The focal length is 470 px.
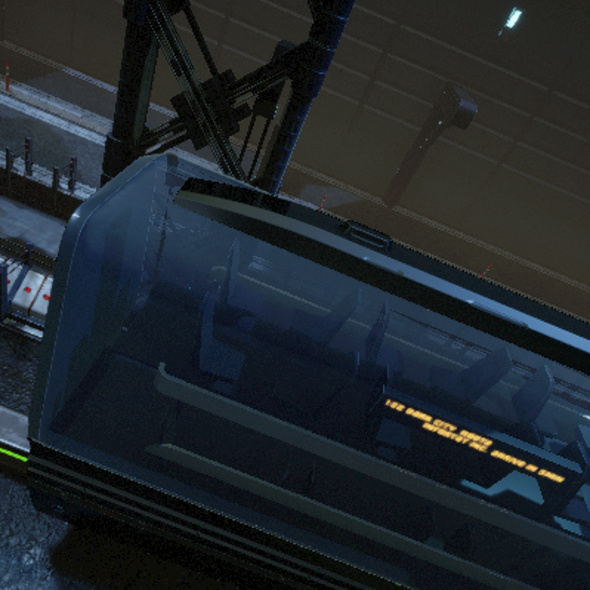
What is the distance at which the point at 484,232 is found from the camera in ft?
72.0

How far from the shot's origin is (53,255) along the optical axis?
34.4ft

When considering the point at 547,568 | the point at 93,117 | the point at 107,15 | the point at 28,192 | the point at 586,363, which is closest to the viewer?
the point at 586,363

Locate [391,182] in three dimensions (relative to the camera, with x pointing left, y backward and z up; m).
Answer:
(-3.92, -20.92, 4.64)

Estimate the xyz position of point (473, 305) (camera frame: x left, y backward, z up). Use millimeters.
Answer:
(-1629, -4584, -118)

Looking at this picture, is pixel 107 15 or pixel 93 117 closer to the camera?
pixel 93 117

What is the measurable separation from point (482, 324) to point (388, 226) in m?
15.0

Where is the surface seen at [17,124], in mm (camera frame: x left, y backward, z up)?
(8787, -14517, 5318)

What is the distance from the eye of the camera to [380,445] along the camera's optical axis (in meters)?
4.95

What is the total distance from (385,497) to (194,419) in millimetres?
3117

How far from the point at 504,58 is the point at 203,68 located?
11.2 metres

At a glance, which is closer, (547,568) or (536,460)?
(536,460)

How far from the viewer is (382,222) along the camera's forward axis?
19.4m

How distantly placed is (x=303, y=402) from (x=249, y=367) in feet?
3.45

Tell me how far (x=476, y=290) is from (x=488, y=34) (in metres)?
17.0

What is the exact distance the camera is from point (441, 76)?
1884 cm

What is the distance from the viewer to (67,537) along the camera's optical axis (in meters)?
7.00

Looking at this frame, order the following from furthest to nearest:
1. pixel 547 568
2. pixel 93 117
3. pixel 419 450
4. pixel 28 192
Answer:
pixel 93 117, pixel 28 192, pixel 547 568, pixel 419 450

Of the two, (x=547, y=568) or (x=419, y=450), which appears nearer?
(x=419, y=450)

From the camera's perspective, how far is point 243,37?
61.5 ft

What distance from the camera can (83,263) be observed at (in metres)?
4.28

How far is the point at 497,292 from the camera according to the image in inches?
190

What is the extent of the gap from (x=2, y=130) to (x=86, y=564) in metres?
12.9
